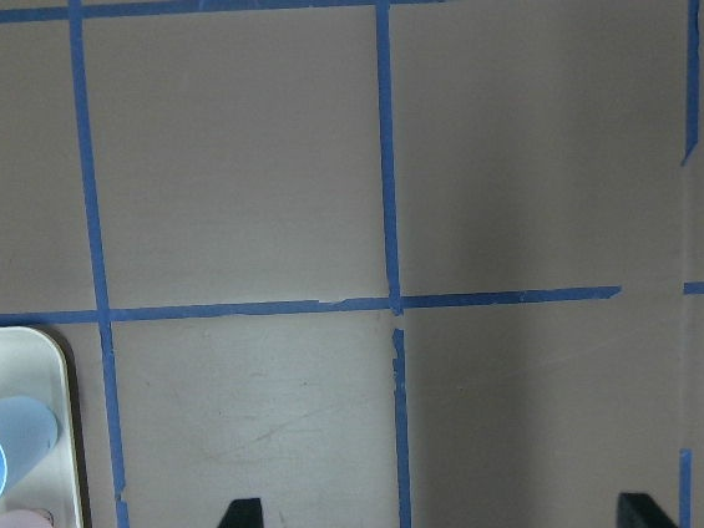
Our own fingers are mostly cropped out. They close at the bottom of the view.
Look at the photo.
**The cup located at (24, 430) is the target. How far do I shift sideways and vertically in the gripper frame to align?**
11.4in left / 2.7in down

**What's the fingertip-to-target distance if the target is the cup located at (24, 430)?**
around 15.7in

